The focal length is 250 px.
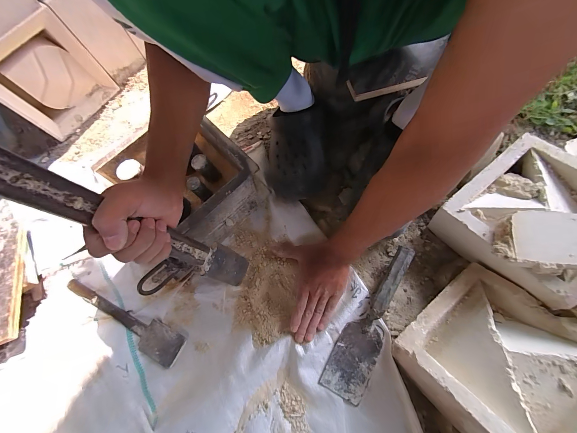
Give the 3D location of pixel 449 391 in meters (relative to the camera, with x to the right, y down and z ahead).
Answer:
(0.201, 0.217, 0.308)

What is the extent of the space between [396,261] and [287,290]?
0.651 ft

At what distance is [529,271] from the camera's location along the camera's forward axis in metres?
0.34

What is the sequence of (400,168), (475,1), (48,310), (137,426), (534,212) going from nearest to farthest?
1. (475,1)
2. (400,168)
3. (534,212)
4. (137,426)
5. (48,310)

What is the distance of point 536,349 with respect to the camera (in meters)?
0.32

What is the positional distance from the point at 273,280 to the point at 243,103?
464 millimetres

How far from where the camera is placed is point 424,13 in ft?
1.06

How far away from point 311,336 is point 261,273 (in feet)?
0.47

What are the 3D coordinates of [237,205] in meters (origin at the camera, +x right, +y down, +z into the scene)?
(-0.105, -0.023, 0.507)

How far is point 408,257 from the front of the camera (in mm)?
412

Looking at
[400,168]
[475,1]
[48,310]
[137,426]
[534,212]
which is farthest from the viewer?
[48,310]

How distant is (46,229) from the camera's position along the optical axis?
0.54 metres

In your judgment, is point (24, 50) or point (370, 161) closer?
point (370, 161)

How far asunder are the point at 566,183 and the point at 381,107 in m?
0.32

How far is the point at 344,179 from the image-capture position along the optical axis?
0.52 m

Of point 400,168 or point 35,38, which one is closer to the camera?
point 400,168

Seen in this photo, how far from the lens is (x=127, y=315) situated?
19.01 inches

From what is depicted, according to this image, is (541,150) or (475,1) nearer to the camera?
(475,1)

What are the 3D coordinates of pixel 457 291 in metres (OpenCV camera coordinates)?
(0.265, 0.118, 0.388)

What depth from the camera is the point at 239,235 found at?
0.53 metres

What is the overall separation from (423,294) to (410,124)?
32.9cm

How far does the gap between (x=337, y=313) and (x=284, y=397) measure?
165mm

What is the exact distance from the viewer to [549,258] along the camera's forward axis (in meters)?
0.32
